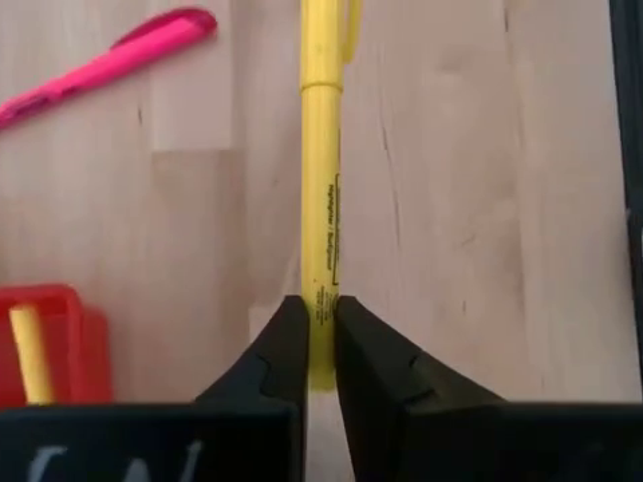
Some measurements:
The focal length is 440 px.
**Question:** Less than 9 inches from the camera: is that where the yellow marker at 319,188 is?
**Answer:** Yes.

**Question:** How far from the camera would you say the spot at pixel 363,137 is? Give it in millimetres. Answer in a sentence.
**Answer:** The range from the camera to the spot at pixel 363,137 is 222 millimetres.

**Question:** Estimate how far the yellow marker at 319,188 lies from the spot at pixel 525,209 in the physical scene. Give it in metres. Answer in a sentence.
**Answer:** The distance of the spot at pixel 525,209 from the yellow marker at 319,188 is about 0.165 metres.

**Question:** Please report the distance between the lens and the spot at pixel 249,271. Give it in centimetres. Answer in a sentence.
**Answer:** From the viewpoint of this photo, the spot at pixel 249,271 is 21.1 centimetres away.

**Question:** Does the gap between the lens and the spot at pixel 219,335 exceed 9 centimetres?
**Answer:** Yes.

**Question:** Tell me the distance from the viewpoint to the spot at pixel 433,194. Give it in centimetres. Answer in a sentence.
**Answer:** The spot at pixel 433,194 is at a depth of 22.4 centimetres.

